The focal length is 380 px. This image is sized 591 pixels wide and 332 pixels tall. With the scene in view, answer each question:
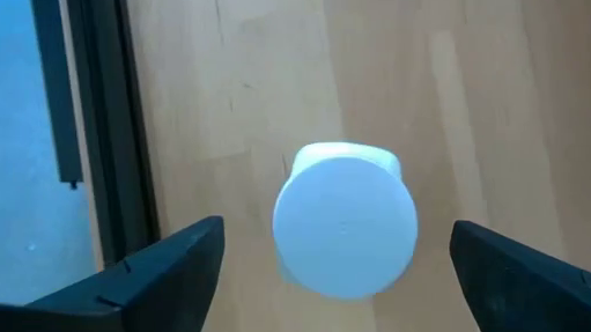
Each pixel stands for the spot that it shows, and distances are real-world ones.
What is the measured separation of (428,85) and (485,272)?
115 mm

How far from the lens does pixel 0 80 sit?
100.7 cm

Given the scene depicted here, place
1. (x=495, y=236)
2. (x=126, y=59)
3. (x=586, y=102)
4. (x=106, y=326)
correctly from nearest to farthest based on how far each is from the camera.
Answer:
(x=106, y=326) → (x=495, y=236) → (x=586, y=102) → (x=126, y=59)

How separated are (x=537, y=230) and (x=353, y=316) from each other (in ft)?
0.31

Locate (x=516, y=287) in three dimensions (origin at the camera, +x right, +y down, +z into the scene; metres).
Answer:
(0.046, 0.025, 0.076)

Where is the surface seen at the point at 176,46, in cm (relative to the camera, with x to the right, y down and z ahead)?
(-6.2, -6.2, 19.8)

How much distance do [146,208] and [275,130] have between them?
7.7cm

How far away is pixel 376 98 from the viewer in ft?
0.60

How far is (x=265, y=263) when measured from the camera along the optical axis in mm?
185

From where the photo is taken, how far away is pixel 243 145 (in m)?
0.19

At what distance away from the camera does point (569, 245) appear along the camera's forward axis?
0.17m

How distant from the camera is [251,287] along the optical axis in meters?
0.18

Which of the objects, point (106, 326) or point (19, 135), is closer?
point (106, 326)

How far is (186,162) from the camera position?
194mm

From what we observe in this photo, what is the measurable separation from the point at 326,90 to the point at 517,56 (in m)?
0.09

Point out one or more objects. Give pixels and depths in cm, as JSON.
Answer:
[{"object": "cap", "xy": [345, 220], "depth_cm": 9.8}]

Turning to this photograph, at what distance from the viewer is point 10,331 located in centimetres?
4.0

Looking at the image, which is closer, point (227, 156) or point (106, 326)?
point (106, 326)
